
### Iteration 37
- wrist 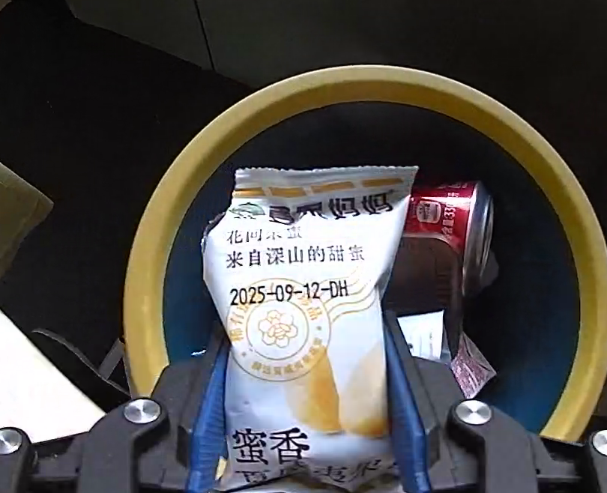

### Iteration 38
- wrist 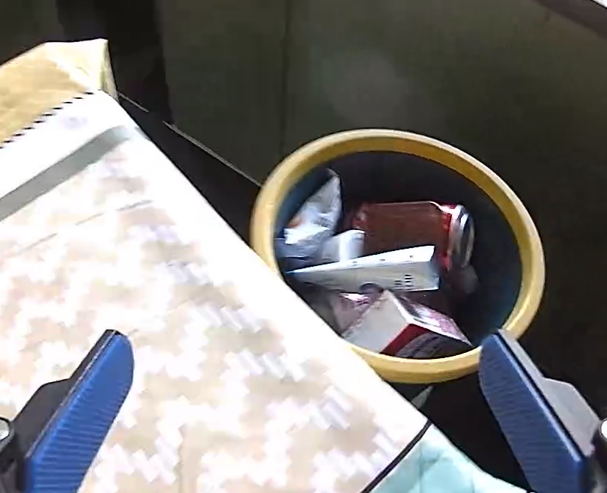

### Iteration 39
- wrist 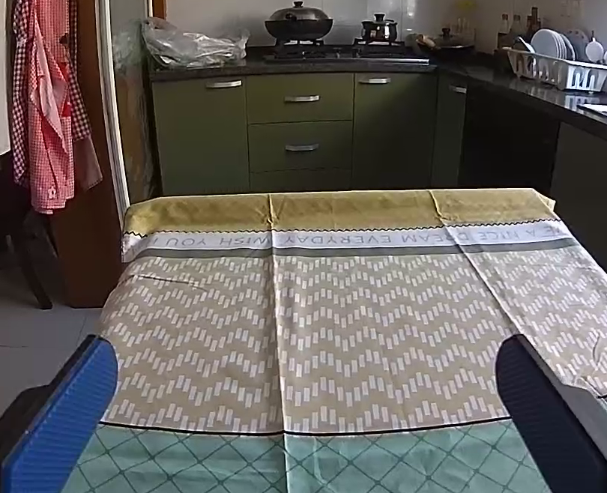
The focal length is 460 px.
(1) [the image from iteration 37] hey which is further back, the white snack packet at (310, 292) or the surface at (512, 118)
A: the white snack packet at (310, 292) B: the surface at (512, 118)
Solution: B
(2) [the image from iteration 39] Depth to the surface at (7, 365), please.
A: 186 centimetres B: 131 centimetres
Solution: B
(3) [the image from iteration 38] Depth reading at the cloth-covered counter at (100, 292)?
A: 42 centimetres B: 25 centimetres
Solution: B
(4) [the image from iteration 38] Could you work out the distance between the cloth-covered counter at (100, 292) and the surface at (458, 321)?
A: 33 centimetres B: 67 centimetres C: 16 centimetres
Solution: A
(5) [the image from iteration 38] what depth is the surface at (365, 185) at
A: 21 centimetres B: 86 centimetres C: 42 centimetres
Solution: C
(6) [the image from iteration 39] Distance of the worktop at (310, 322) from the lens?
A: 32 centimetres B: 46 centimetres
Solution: B
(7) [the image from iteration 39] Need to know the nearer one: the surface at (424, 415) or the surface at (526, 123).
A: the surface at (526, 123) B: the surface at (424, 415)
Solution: B
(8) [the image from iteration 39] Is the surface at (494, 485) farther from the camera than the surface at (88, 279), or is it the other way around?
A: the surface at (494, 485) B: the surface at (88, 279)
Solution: B
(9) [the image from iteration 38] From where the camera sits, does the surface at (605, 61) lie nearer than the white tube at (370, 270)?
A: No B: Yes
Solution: A
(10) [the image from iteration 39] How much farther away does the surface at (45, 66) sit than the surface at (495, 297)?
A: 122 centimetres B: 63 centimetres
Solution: B
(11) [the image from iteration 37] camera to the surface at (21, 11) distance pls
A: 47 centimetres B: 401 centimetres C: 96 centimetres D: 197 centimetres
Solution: C
